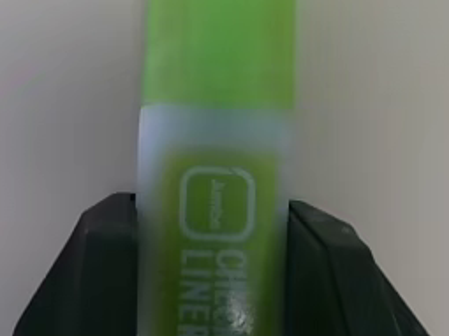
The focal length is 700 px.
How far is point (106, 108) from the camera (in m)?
0.124
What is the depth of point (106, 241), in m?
0.095
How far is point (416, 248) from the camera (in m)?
0.116
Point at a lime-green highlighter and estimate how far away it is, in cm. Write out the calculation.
Position in the image: (219, 71)
Edges: (136, 200), (286, 205)
Size in the image = sqrt((286 - 136)^2 + (205 - 200)^2) = 150 px
Real size ≈ 2.3 cm
Distance = focal length * real size / size in the image = 700 * 2.3 / 150 = 10.7 cm
